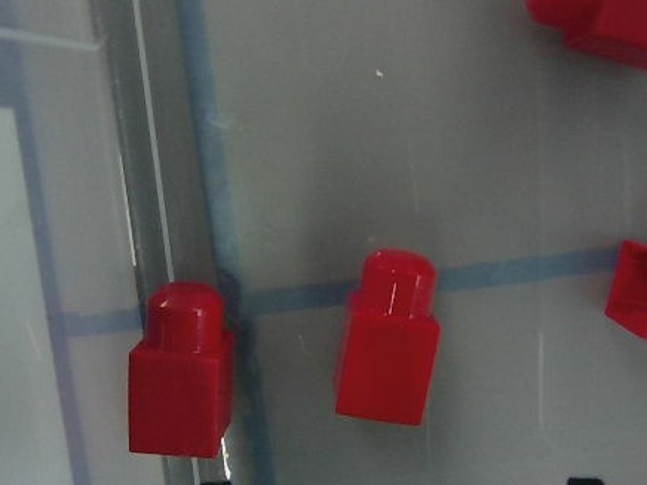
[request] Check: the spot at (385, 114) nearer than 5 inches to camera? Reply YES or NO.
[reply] NO
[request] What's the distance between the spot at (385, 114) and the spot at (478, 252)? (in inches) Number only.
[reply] 2.5
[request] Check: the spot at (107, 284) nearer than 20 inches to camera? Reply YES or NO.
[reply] YES
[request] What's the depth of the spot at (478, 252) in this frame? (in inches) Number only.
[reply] 10.5
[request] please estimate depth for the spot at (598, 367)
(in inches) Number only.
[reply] 10.8
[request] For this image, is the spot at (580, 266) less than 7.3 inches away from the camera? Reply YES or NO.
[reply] NO
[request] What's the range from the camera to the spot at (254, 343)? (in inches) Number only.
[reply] 10.7
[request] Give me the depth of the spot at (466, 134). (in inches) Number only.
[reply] 10.2
